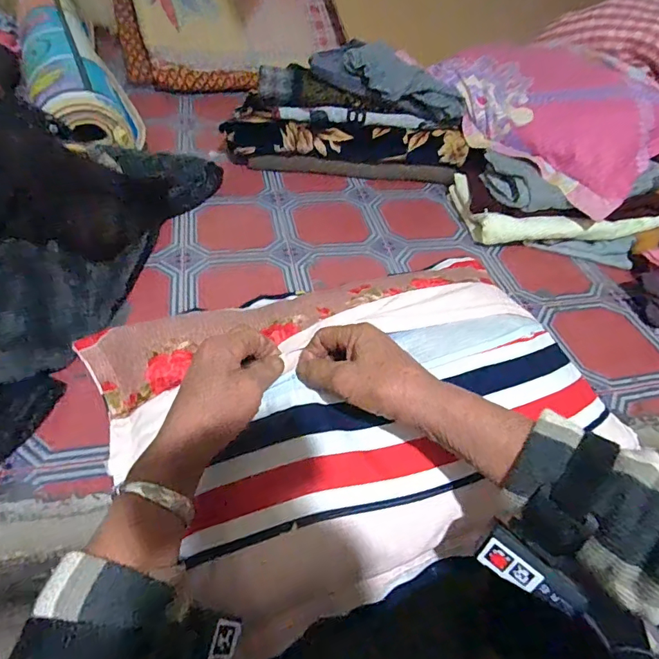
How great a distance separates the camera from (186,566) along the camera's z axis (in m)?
0.293

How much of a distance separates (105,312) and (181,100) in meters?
0.763

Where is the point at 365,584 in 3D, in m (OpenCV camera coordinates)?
(0.030, 0.213, 0.381)

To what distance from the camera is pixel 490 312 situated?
49.6cm

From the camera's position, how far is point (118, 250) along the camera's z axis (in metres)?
0.679

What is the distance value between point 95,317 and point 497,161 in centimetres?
69.2

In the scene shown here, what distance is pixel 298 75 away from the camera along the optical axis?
823 millimetres

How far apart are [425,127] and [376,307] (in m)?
0.548

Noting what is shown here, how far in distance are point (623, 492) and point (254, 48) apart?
1.290 m

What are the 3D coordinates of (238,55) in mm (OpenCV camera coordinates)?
(-236, -711, 1176)

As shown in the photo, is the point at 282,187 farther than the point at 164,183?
Yes

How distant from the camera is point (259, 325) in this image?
1.498 feet

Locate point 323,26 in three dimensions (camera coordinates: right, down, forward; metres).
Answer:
(-0.016, -0.803, 1.203)

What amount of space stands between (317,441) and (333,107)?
69.4 cm

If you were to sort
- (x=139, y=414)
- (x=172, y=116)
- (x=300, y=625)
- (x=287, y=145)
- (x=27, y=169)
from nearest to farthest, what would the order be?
(x=300, y=625)
(x=139, y=414)
(x=27, y=169)
(x=287, y=145)
(x=172, y=116)

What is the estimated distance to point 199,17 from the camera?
43.83 inches

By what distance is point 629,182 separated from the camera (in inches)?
29.26

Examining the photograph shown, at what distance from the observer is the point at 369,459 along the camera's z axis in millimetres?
373

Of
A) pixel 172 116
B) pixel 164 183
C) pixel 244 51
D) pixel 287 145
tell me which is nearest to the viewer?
pixel 164 183

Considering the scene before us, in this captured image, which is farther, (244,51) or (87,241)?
(244,51)

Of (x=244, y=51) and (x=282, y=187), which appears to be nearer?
(x=282, y=187)

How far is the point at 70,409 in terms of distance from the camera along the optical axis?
0.493 m

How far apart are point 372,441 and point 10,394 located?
375 millimetres
